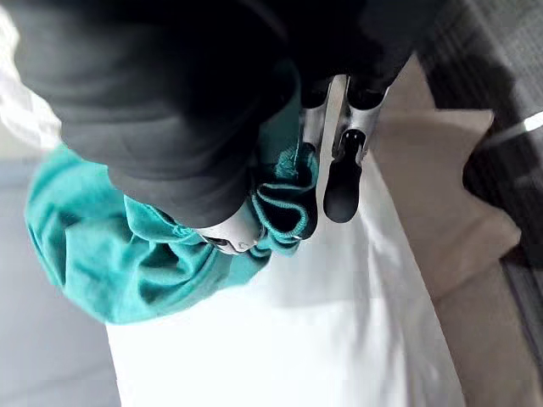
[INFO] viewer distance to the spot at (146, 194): 2.6 inches
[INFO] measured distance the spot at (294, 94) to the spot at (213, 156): 1.1 inches
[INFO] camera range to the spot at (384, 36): 2.6 inches
